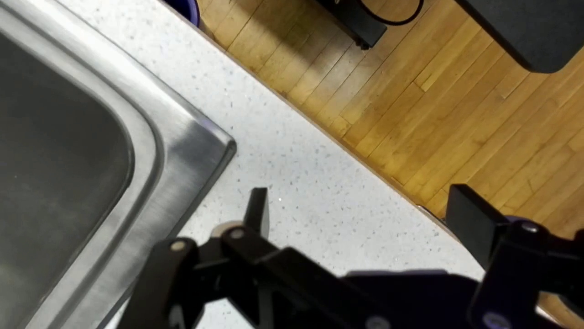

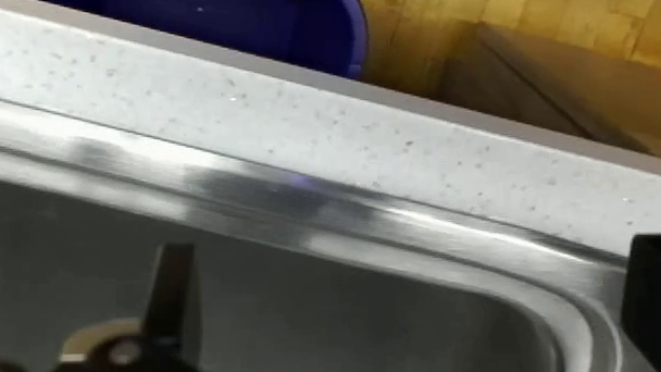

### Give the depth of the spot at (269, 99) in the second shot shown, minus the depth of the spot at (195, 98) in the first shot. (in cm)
12.1

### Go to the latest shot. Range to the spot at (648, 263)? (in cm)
15.8

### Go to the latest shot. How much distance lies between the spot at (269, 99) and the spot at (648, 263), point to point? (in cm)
21.9

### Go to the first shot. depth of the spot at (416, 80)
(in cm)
110.4

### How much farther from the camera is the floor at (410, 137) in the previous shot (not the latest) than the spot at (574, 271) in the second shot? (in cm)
77.9

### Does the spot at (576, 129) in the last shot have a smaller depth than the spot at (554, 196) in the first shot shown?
Yes

